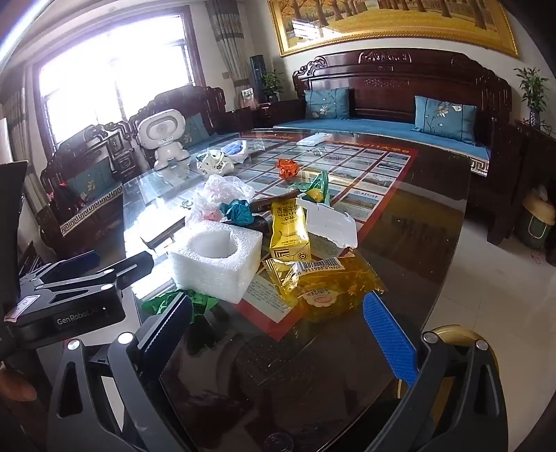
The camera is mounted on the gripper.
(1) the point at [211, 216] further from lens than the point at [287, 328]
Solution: yes
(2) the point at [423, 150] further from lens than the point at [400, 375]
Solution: yes
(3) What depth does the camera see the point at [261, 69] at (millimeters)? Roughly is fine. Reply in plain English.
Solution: It's roughly 1925 mm from the lens.
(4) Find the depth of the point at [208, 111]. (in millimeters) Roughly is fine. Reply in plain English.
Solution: About 1996 mm.
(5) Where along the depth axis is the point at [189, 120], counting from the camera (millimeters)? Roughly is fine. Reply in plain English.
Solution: Roughly 1862 mm.
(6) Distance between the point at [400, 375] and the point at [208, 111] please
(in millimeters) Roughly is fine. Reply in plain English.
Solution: Straight line: 2522 mm.
